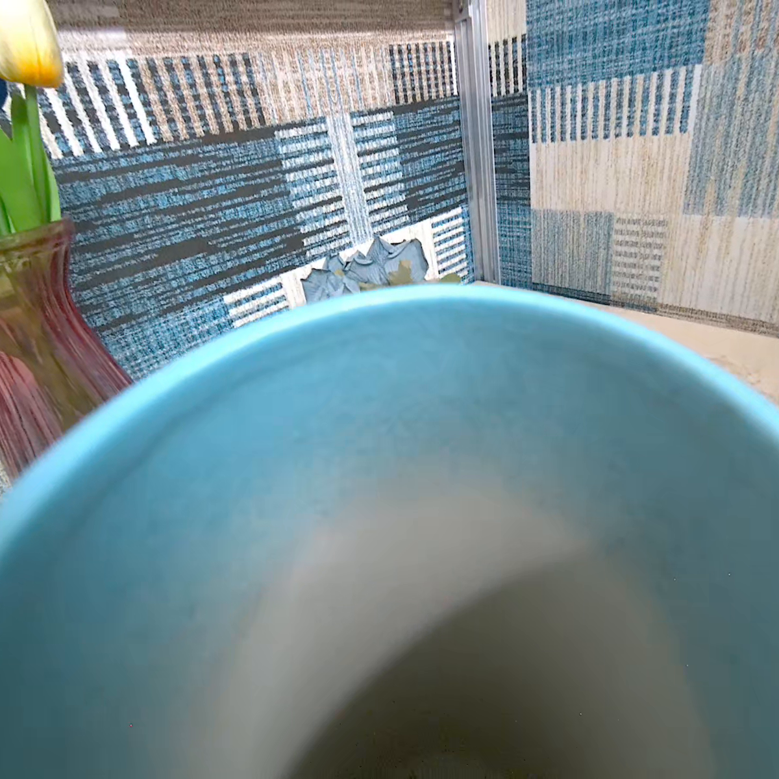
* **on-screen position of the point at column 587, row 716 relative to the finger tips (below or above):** below
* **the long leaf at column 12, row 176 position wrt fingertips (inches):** 9 to the left, 3 up, 8 forward
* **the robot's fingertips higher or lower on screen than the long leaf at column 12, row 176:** lower
